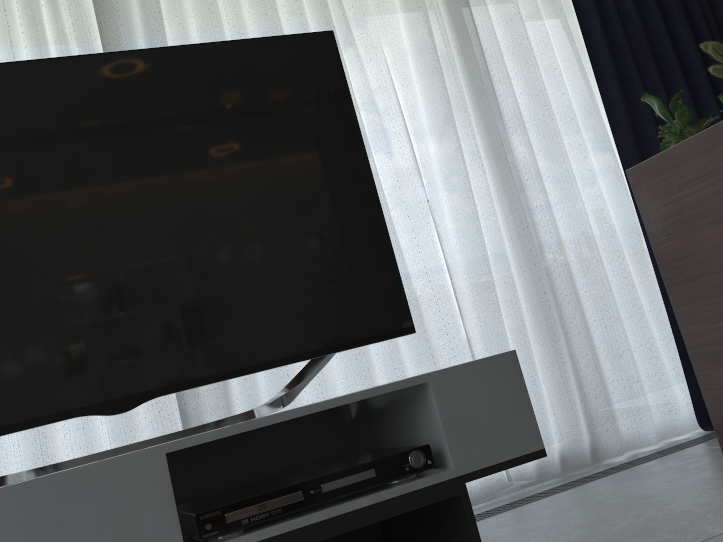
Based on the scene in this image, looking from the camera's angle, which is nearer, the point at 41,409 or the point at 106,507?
the point at 106,507

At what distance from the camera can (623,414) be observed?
3.58 meters

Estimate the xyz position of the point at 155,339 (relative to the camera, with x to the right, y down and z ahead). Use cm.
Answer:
(-39, 13, 169)

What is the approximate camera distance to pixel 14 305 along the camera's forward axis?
1.62 metres

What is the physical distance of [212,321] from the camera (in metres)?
1.74

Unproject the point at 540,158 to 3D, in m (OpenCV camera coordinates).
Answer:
(0.76, -0.48, 3.73)

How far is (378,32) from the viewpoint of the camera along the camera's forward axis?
3558 mm

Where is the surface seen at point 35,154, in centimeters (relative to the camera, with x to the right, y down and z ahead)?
(-63, -22, 169)

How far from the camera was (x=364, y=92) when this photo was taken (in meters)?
3.46

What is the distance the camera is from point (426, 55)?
3568 millimetres

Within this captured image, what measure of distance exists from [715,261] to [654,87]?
1513 millimetres

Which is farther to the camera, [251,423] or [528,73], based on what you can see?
[528,73]

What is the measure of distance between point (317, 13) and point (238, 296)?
2.02 meters

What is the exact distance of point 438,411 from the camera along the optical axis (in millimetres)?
1633

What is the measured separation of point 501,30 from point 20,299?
108 inches

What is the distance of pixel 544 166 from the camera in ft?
12.2

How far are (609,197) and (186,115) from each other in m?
2.44

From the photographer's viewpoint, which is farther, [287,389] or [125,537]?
[287,389]

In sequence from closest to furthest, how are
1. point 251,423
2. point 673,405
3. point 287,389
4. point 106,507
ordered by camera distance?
point 106,507 < point 251,423 < point 287,389 < point 673,405

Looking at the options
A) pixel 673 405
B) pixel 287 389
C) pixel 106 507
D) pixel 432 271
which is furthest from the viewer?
pixel 673 405

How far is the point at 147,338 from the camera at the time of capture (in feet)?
5.54

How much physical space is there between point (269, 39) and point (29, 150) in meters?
0.56

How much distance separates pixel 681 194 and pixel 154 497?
6.25 ft
